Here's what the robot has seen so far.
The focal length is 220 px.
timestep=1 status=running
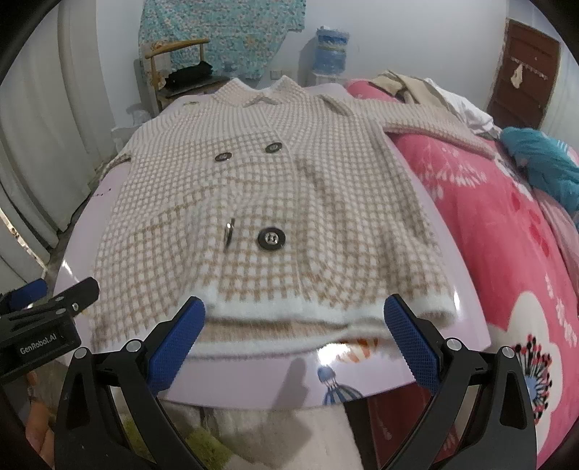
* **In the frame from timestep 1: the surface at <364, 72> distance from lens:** 1.331 m
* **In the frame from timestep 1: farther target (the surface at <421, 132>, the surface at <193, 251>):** the surface at <421, 132>
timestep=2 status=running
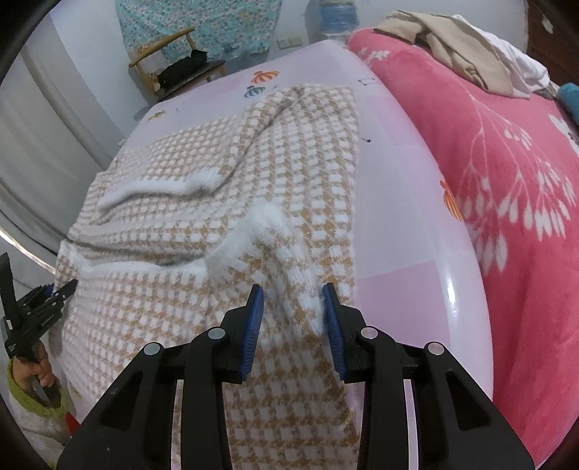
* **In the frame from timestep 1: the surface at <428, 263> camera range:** 0.181 m
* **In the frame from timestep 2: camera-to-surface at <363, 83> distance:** 0.234 m
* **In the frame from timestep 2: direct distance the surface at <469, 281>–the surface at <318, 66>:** 0.390 m
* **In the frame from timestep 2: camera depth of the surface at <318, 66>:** 0.305 m
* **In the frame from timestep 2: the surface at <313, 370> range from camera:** 0.096 m
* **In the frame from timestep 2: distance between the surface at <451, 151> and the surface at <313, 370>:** 0.210 m
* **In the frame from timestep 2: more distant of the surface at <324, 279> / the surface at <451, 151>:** the surface at <451, 151>
